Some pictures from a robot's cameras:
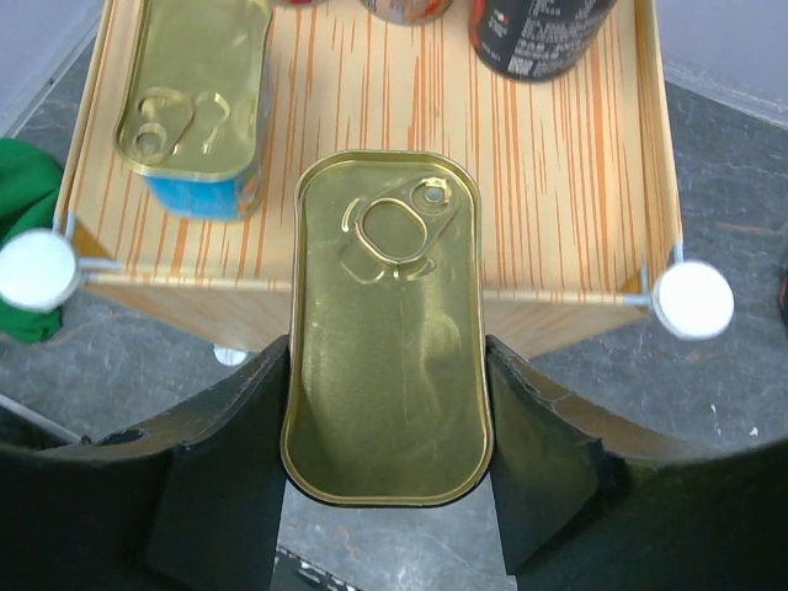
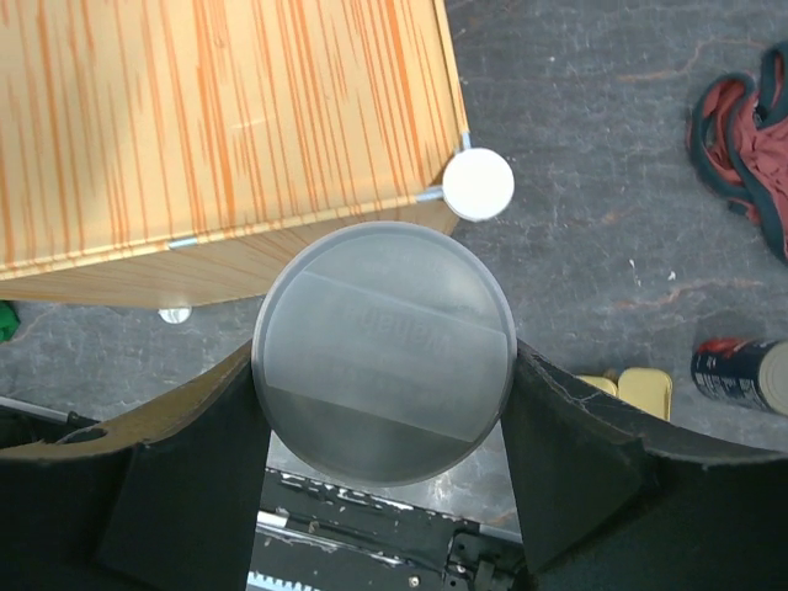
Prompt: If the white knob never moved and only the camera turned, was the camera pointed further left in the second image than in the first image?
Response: no

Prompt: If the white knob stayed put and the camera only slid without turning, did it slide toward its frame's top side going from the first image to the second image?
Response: no

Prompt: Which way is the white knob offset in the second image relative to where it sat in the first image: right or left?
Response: left

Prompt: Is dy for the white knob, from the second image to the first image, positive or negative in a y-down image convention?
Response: positive

